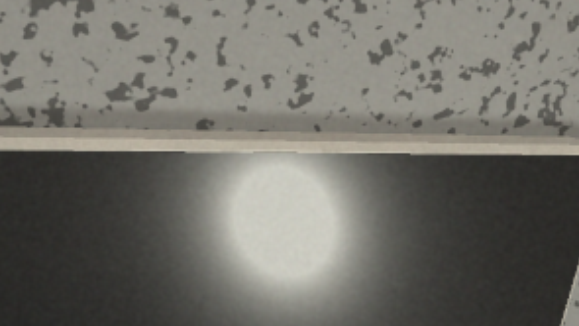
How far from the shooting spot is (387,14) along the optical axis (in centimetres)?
17.1

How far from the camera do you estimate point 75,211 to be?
6.52 inches

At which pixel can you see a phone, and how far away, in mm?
(240, 266), 179 mm

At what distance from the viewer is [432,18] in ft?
0.57

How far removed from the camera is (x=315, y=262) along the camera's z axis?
0.600 ft

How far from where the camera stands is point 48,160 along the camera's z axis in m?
0.16

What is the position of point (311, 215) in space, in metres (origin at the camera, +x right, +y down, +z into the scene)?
(0.005, 0.011, 0.178)

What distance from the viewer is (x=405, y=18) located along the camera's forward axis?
0.564ft

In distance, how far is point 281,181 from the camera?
0.17m

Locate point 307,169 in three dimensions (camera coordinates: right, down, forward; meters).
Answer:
(0.004, 0.002, 0.173)

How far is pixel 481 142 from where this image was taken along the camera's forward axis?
0.18 m
